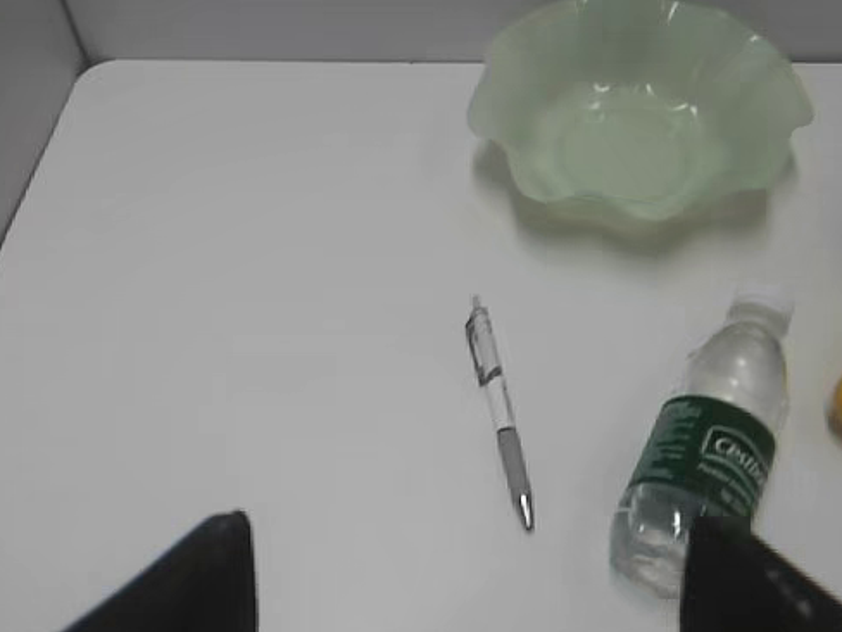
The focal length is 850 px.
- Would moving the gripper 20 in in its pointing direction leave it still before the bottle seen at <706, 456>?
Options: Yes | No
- No
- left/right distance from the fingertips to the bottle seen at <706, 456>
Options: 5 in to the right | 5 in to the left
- 5 in to the right
